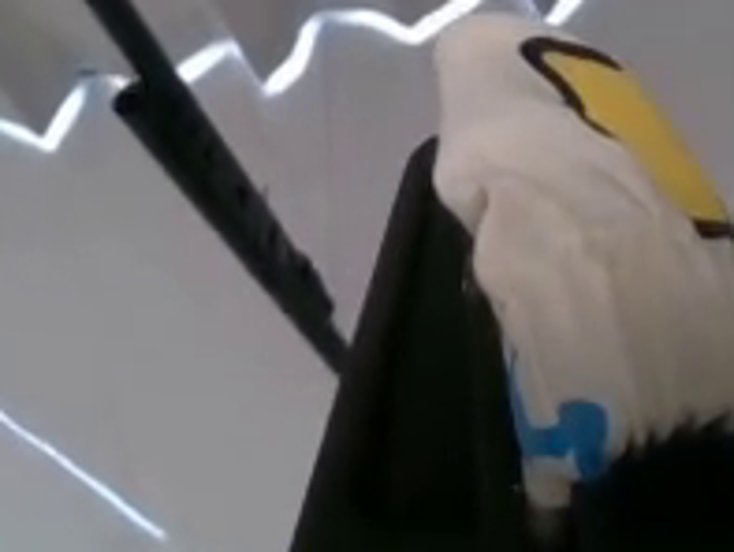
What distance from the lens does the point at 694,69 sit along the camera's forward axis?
1.46m

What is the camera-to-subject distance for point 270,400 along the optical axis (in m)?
1.43

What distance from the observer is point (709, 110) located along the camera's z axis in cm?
142.5

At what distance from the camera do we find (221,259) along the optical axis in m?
1.54

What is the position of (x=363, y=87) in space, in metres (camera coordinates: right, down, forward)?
(-0.005, -0.249, 1.602)

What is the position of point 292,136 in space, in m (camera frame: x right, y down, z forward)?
(-0.099, -0.184, 1.605)

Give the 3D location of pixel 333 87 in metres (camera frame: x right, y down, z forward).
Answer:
(-0.045, -0.251, 1.619)

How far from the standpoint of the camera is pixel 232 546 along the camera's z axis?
53.22 inches

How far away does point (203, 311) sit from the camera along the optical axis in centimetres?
151.7

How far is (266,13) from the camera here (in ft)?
5.32

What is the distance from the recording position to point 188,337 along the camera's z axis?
1.50 m

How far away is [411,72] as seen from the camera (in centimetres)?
156.9
